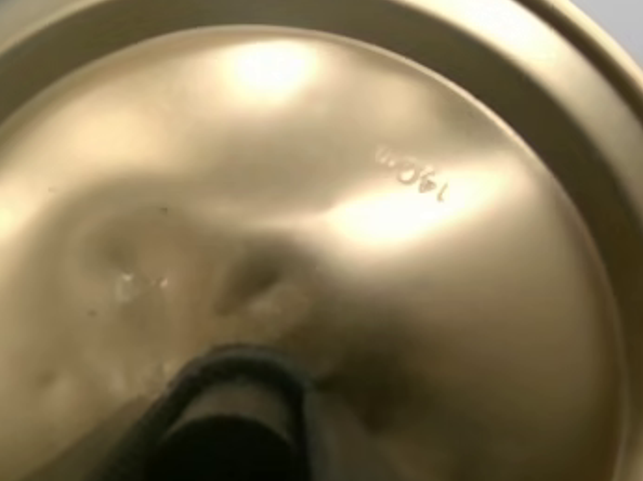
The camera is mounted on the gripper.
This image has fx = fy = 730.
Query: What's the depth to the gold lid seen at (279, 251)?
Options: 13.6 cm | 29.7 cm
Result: 13.6 cm
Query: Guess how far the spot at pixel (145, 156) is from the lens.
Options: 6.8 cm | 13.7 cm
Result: 13.7 cm
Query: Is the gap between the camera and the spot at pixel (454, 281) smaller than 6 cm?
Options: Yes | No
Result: No
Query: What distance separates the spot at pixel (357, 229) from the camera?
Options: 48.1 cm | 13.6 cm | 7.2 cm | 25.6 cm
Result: 13.6 cm
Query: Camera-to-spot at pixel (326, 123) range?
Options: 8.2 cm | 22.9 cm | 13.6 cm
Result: 13.6 cm
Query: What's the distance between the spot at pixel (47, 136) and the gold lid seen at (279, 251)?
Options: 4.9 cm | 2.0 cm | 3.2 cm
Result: 4.9 cm
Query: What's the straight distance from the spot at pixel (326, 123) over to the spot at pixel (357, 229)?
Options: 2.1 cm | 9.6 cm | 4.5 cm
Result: 2.1 cm
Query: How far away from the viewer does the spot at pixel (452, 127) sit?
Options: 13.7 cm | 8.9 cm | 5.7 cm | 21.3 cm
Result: 13.7 cm
